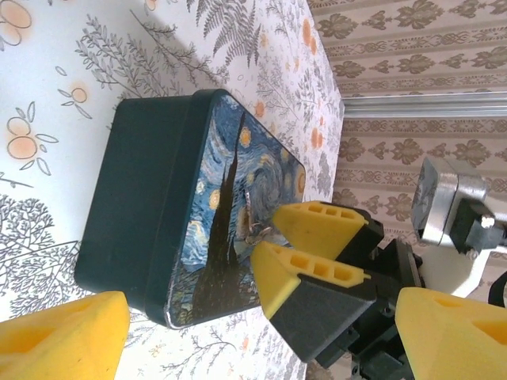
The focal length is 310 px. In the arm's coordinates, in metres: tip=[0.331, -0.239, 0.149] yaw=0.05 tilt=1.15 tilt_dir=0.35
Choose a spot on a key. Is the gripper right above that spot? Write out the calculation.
Key: pixel (249, 201)
Where the gripper would land: (16, 244)
Gap right in the image ≈ 0.102 m
Gap up in the image ≈ 0.007 m
Image right, in the arm's axes = (cos(yaw), sin(yaw)) = (cos(0.05), sin(0.05)) = (0.999, 0.050)
Image up, in the arm's axes = (-sin(yaw), cos(yaw)) = (-0.050, 0.999)
Move = gap right × image right + gap up × image up = 0.102 × (0.999, 0.050) + 0.007 × (-0.050, 0.999) = (0.102, 0.012) m
Goal = tip + move = (0.331, -0.239) + (0.102, 0.012) = (0.433, -0.227) m
Length of the move = √(0.102² + 0.012²) = 0.103 m
Lined up (within 0.02 m)? 0.103 ≥ 0.02, so no
